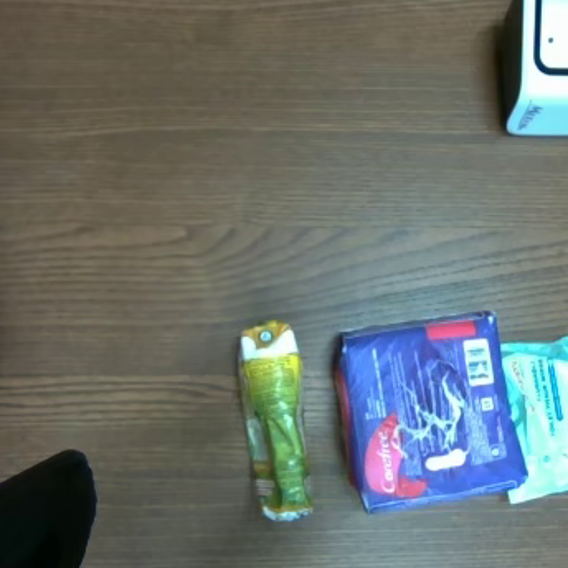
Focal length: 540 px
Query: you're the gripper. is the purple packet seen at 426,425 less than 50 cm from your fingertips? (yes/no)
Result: yes
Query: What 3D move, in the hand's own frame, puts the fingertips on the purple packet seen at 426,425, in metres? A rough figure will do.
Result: right by 0.04; down by 0.18; forward by 0.23
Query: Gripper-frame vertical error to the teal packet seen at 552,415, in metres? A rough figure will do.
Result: down by 0.20
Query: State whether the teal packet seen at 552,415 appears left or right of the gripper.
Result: right
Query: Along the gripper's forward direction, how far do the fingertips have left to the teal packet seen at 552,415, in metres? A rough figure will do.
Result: 0.26
